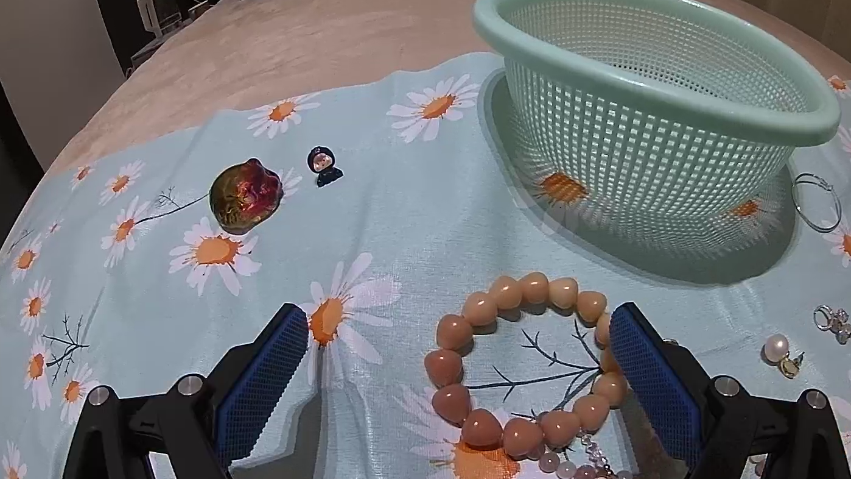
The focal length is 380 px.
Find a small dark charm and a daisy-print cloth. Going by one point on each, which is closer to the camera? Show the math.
Small dark charm: at (321, 160), depth ≈ 19.5 cm
Daisy-print cloth: at (398, 471), depth ≈ 8.8 cm
Comparison: 8.8 < 19.5
Answer: daisy-print cloth
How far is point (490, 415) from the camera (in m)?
0.10
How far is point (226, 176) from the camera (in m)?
0.19
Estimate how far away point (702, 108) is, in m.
0.09
